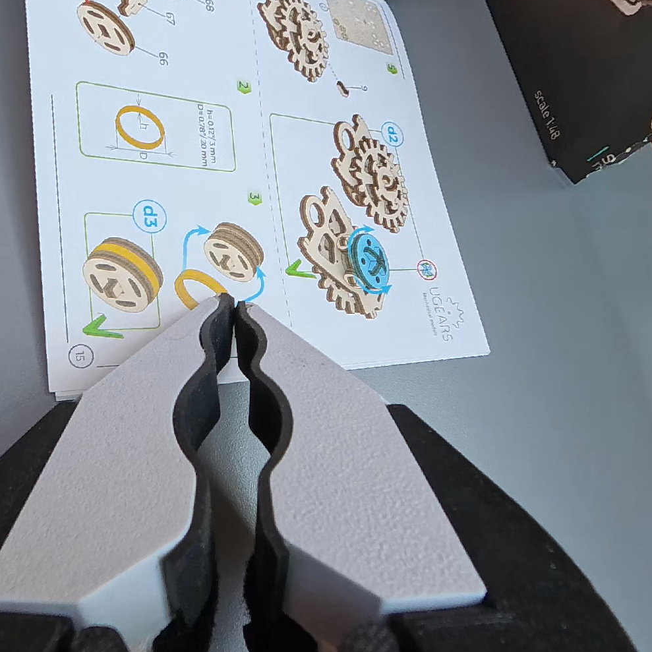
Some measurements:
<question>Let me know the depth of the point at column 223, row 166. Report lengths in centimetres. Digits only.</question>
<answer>17.0</answer>
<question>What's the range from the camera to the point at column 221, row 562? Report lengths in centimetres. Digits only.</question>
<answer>13.2</answer>
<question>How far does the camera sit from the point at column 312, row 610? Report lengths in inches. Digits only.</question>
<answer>2.7</answer>
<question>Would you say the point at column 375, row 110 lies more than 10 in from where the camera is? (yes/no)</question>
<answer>No</answer>
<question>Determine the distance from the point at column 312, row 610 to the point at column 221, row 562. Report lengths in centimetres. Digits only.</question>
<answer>7.1</answer>
